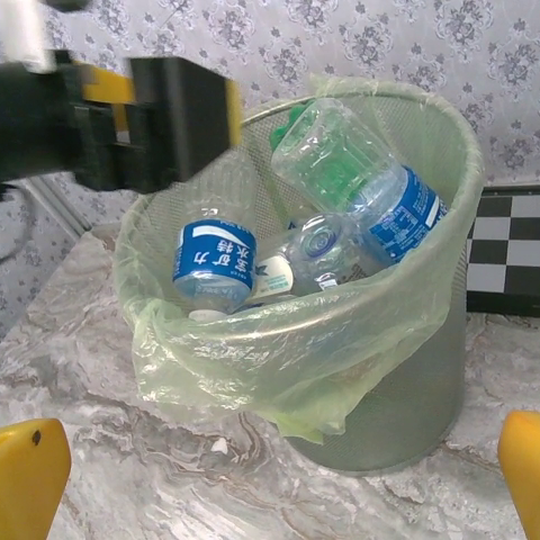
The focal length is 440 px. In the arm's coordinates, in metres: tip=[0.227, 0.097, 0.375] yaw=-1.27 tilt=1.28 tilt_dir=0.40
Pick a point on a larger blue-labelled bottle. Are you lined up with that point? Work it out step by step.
Larger blue-labelled bottle: at (368, 180)
Going straight down, the gripper lands: below the picture
Offset right in the picture ≈ 0.034 m
Offset up in the picture ≈ 0.210 m
Picture right, in the arm's axes = (cos(yaw), sin(yaw)) = (cos(-1.27), sin(-1.27)) = (0.296, -0.955)
Picture up, in the arm's axes = (-sin(yaw), cos(yaw)) = (0.955, 0.296)
Move = offset right × picture right + offset up × picture up = 0.034 × (0.296, -0.955) + 0.210 × (0.955, 0.296) = (0.211, 0.030) m
New position = tip + move = (0.227, 0.097) + (0.211, 0.030) = (0.438, 0.127) m
Distance to move = √(0.211² + 0.030²) = 0.213 m
Lined up (within 0.02 m)? 0.213 ≥ 0.02, so no
